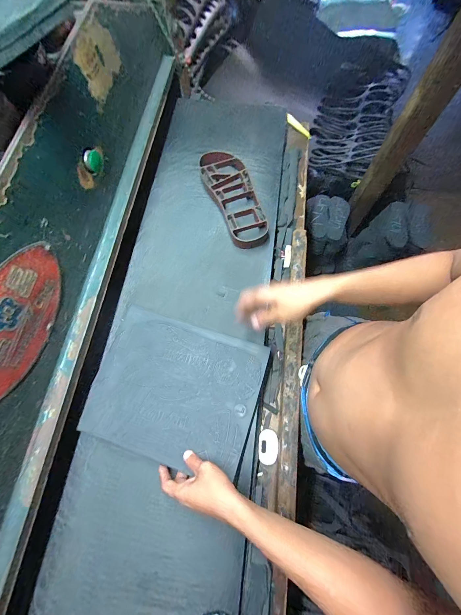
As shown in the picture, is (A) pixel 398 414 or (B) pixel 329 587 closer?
(A) pixel 398 414

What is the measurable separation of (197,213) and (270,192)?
0.205 meters

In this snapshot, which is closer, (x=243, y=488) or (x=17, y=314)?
(x=17, y=314)

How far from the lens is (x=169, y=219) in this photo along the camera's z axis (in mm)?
658

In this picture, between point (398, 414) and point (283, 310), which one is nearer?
point (398, 414)

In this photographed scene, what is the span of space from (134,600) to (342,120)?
238.0 centimetres

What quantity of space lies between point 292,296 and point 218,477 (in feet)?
1.035

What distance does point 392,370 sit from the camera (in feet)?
0.969

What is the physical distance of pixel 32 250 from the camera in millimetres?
371

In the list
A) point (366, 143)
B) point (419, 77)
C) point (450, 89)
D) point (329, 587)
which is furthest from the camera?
point (419, 77)

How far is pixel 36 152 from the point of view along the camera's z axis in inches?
14.04

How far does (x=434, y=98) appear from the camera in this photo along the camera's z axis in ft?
2.854

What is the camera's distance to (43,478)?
0.405 m

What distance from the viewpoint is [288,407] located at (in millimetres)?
530

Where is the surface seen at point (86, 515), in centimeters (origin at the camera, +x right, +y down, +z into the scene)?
(-25.9, 37.3, 45.7)

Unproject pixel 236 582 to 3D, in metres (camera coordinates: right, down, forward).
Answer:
(0.011, 0.476, 0.438)

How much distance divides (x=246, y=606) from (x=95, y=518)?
30.0cm

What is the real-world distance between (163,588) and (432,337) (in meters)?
0.569

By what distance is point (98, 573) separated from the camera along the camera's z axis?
43.2cm

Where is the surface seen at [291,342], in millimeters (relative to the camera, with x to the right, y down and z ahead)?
(139, 80, 570)

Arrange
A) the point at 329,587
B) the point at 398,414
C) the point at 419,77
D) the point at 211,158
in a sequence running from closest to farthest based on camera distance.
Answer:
the point at 398,414 < the point at 329,587 < the point at 211,158 < the point at 419,77

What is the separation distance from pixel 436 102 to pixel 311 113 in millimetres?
1033

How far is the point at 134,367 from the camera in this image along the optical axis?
0.532 metres
